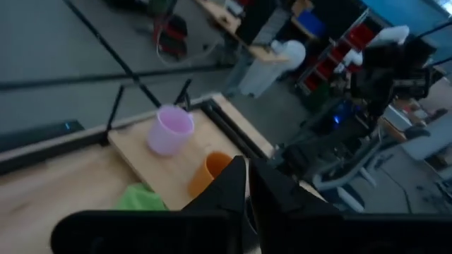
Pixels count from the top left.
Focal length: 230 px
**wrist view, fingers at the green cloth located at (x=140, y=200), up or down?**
down

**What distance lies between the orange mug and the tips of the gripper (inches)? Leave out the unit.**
16.1

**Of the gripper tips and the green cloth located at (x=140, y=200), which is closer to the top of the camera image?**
the gripper tips

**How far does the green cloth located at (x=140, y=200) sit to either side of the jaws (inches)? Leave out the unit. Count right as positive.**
-7.1

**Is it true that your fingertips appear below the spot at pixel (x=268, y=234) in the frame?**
no

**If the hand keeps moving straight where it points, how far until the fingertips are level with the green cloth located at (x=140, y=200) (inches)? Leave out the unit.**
10.6

